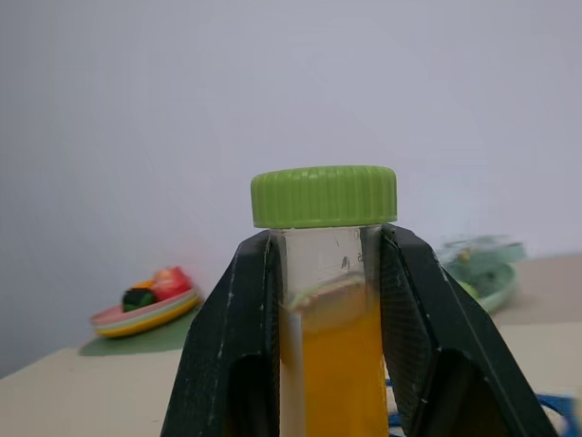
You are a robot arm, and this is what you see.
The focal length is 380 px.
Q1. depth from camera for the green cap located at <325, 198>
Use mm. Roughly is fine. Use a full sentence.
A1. From where the picture was taken, the green cap located at <325, 198> is about 75 mm away.

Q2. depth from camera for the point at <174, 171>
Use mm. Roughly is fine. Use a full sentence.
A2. From where the picture was taken, the point at <174, 171> is about 775 mm away.

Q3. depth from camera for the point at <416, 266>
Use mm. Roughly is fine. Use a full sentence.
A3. From where the picture was taken, the point at <416, 266> is about 74 mm away.

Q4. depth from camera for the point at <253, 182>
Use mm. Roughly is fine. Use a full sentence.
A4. From where the picture was taken, the point at <253, 182> is about 85 mm away.

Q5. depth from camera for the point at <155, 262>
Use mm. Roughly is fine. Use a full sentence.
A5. From where the picture was taken, the point at <155, 262> is about 833 mm away.

